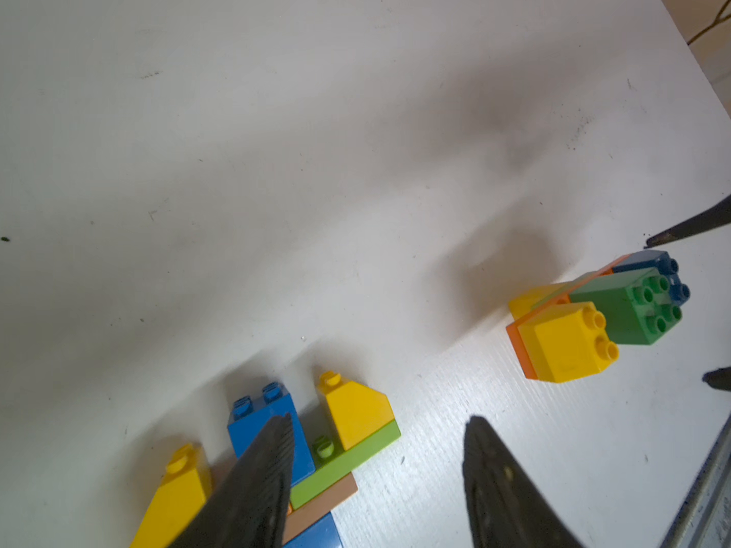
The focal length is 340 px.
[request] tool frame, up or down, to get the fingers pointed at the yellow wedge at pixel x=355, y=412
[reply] down
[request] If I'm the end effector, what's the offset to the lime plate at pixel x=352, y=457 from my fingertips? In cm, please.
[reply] left: 1.4cm / down: 8.6cm / forward: 4.9cm
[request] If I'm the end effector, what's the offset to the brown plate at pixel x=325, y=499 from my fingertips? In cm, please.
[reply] left: 2.7cm / down: 9.8cm / forward: 3.6cm
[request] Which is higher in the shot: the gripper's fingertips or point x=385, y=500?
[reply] the gripper's fingertips
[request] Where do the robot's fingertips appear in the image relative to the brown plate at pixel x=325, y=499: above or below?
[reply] above
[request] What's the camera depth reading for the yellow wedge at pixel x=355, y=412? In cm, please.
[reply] approx. 18.4cm
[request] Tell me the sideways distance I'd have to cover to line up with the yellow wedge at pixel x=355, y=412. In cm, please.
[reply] left: 1.3cm
